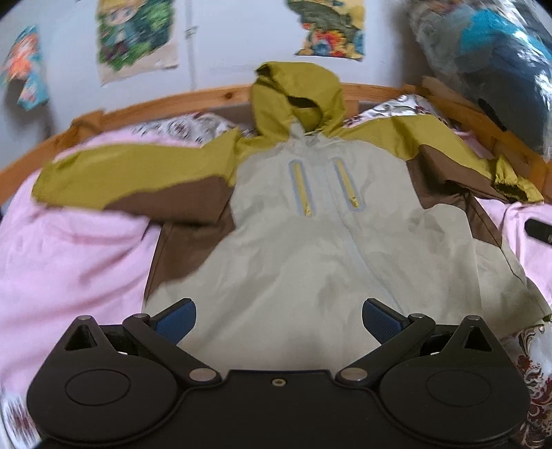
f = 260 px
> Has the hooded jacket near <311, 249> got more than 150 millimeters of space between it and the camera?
Yes
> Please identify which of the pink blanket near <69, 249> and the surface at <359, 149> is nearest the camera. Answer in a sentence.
In the depth comparison of the pink blanket near <69, 249> and the surface at <359, 149>, the closer one is the pink blanket near <69, 249>.
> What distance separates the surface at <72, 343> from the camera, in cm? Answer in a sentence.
The camera is separated from the surface at <72, 343> by 6.5 centimeters.
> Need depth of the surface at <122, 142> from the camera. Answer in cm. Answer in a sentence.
The distance from the camera to the surface at <122, 142> is 40.7 centimeters.
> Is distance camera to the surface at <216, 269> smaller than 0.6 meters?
Yes
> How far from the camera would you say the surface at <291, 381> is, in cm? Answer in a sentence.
The surface at <291, 381> appears at a camera distance of 5.8 centimeters.
